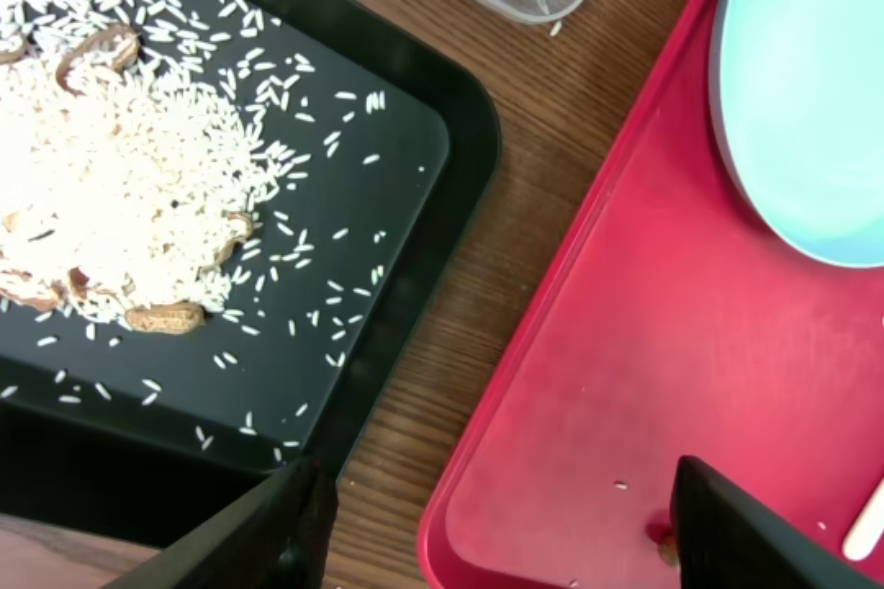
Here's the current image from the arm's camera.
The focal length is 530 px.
> The red tray at (704, 346) vs. the small pale blue-white bowl at (868, 89): which is farther from the gripper fingertips?
small pale blue-white bowl
> Reply with right or left: which side of the red tray at (704, 346) is the black tray at (89, 473) on in the image?
left
> with the black tray at (89, 473) as reference, is the small pale blue-white bowl at (868, 89) up or down in the image
up
> Does pushing the gripper 3 cm ahead make its fingertips overshoot the black tray at (89, 473)?
No
